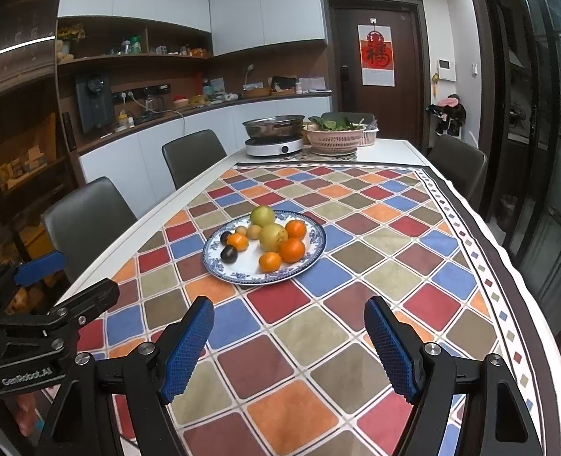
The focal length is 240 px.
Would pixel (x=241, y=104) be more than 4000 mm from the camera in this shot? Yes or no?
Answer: no
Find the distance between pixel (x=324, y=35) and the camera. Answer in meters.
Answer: That's 1.540 m.
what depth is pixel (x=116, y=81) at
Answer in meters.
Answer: 1.197 m or so.
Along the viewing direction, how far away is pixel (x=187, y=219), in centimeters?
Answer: Looks like 57.7 cm.
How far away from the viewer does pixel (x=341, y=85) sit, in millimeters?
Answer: 2110 mm from the camera.
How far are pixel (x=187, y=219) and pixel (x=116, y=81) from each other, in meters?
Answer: Straight line: 1.503 m.
